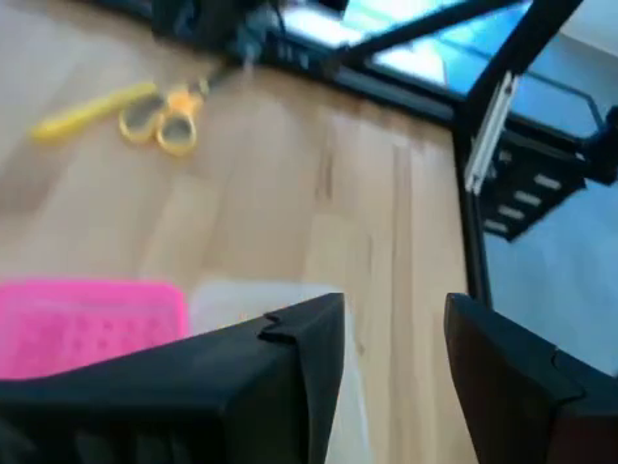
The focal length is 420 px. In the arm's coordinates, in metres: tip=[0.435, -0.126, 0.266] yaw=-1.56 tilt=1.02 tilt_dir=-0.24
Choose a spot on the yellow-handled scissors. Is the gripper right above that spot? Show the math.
Yellow-handled scissors: pixel (148, 115)
Where the gripper would land: (222, 461)
Error right in the picture ~ -0.135 m
Error up in the picture ~ 0.317 m
Picture right, in the arm's axes = (cos(yaw), sin(yaw)) = (cos(-1.56), sin(-1.56)) = (0.011, -1.000)
Picture up, in the arm's axes = (-sin(yaw), cos(yaw)) = (1.000, 0.011)
Move = error right * picture right + error up * picture up = -0.135 * (0.011, -1.000) + 0.317 * (1.000, 0.011) = (0.316, 0.138) m
Goal = tip + move = (0.435, -0.126) + (0.316, 0.138) = (0.751, 0.012) m
Length of the move = sqrt(0.316**2 + 0.138**2) = 0.345 m
Lined up (within 0.02 m)? 0.345 >= 0.02, so no
